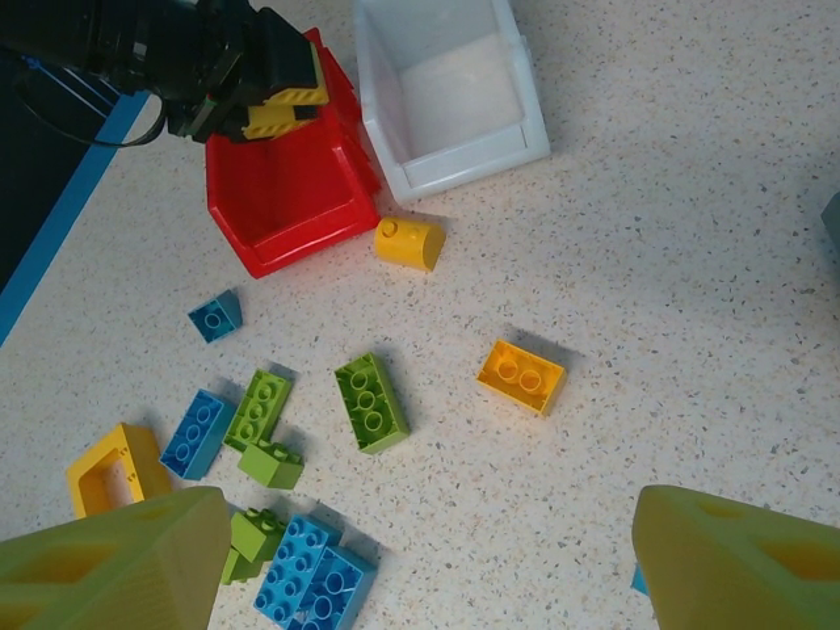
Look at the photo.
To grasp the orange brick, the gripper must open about 0.031 m.
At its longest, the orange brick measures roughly 0.051 m.
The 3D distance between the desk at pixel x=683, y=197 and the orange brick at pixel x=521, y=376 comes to 0.167 m.
